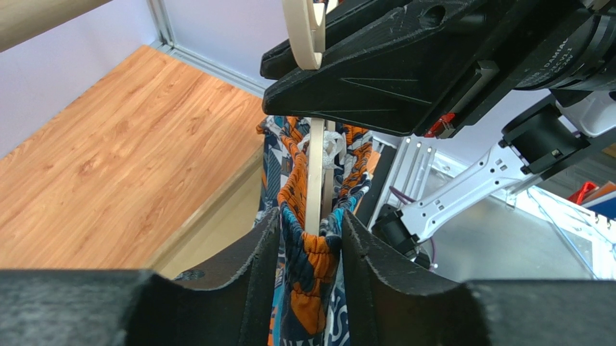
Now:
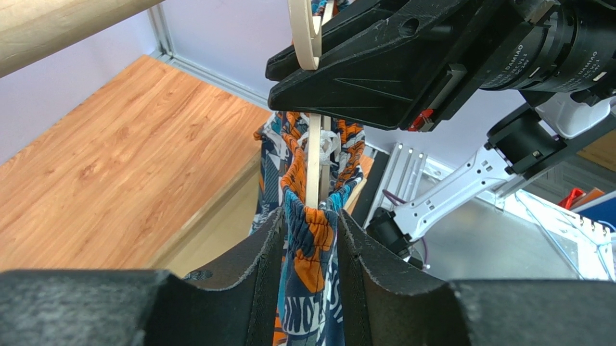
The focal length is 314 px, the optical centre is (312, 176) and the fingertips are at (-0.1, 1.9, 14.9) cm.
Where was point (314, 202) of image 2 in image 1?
[315, 222]
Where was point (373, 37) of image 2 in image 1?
[388, 28]
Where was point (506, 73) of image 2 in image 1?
[545, 71]
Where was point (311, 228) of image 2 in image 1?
[310, 259]
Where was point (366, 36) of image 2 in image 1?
[380, 28]
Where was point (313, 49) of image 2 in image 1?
[314, 43]
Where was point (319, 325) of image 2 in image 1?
out of view
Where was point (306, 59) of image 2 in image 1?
[305, 58]
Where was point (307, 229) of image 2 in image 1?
[306, 260]
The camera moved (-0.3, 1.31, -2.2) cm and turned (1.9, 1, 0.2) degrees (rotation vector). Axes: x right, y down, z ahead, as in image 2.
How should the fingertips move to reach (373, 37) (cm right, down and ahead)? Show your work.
Same point in image 1: (388, 28)
Lens distortion: small
Corrected for the turn = (388, 28) rotated by (-1.9, -1, -0.2) degrees = (381, 41)
Parallax in x = 381 - 373 = 8 px, too small to triangulate
Depth ~ 15.2 cm
Right of the camera = (x - centre x) * depth / focal length = (373 - 312) * 15.2 / 314 = 3.0 cm
Down from the camera = (y - centre y) * depth / focal length = (37 - 176) * 15.2 / 314 = -6.7 cm
From the fingertips = (right, down, depth) - fingertips = (3.0, -6.7, 15.2) - (-0.1, 1.9, 14.9) = (3.1, -8.6, 0.3) cm
Between the fingers? no
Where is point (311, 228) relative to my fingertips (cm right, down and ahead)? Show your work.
Same point in image 1: (310, 259)
Lens distortion: small
Corrected for the turn = (310, 259) rotated by (-1.9, -1, -0.2) degrees = (305, 270)
Parallax in y = 270 - 228 = 42 px
Pixels from centre = 270 - 176 = 94 px
Depth = (focal length * move down - pixels from centre * move ahead) / parallax = (314 * 1.31 - 94 * (-2.2)) / 42 = (411.34 - (-206.8)) / 42 = 618.14 / 42 = 14.7 cm
Right of the camera = (x - centre x) * depth / focal length = (311 - 312) * 14.7 / 314 = 0.0 cm
Down from the camera = (y - centre y) * depth / focal length = (228 - 176) * 14.7 / 314 = 2.4 cm
From the fingertips = (right, down, depth) - fingertips = (0.0, 2.4, 14.7) - (-0.1, 1.9, 14.9) = (0.1, 0.5, -0.2) cm
Between the fingers? yes
